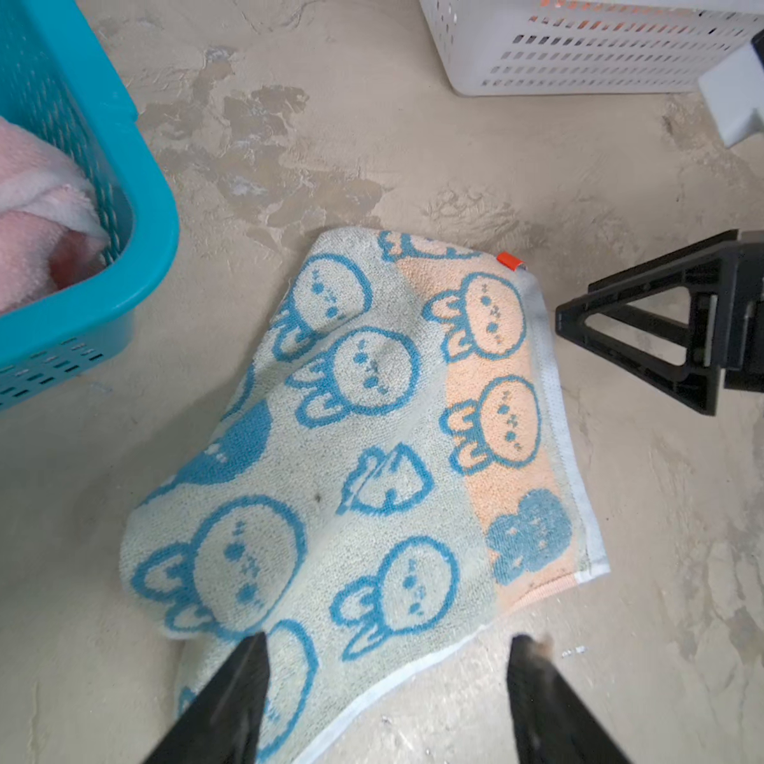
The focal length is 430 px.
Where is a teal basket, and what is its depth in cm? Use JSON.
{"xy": [46, 41], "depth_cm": 14.9}
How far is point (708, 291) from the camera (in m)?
0.177
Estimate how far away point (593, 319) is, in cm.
30.6
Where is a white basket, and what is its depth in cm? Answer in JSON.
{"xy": [512, 46], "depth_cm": 28.9}
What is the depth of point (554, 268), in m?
0.318
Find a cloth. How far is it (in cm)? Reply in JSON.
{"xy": [377, 510], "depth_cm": 21.5}
